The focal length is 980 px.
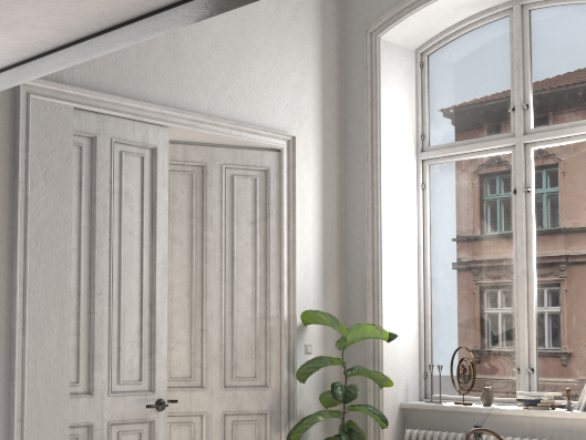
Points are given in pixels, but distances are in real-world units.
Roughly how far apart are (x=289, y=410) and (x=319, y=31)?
2.92 m

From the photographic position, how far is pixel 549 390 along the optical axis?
7040 millimetres

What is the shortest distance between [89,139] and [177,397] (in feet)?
6.34

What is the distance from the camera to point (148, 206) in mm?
6365

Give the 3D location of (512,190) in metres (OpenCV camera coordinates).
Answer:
(1.59, -0.21, 7.33)

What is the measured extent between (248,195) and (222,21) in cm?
125

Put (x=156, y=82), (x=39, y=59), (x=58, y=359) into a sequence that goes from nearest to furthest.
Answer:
(x=39, y=59) < (x=58, y=359) < (x=156, y=82)

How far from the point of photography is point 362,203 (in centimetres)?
767

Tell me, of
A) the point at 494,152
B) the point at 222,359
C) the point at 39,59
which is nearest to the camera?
the point at 39,59

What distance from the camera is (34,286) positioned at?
5.61 metres

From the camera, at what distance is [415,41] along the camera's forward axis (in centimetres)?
794

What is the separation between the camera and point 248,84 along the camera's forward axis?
23.3ft

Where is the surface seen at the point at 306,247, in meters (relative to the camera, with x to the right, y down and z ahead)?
(0.10, 0.21, 7.42)

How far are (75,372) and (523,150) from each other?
3.63m

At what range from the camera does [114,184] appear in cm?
617

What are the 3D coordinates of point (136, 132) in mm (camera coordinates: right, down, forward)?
(-1009, -564, 6317)

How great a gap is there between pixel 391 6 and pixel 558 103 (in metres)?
1.46

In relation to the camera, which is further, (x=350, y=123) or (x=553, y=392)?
(x=350, y=123)

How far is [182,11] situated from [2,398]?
3.03m

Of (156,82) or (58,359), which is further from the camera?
(156,82)

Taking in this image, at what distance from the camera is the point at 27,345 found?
5.53 m

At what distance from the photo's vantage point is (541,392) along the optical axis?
22.5ft

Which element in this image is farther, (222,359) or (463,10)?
(463,10)
